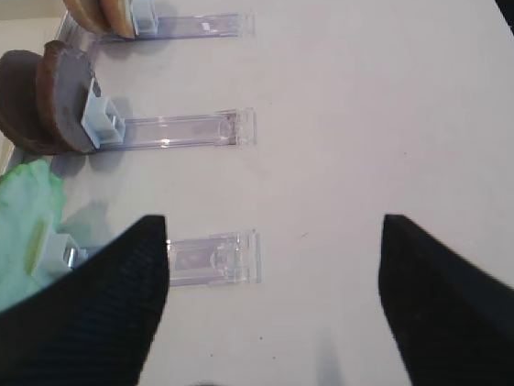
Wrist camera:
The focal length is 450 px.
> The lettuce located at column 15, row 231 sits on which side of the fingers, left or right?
left
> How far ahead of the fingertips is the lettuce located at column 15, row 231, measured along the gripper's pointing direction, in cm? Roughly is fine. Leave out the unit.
13
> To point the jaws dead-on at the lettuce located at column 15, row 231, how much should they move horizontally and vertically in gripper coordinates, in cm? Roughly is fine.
16 to the left, 8 down
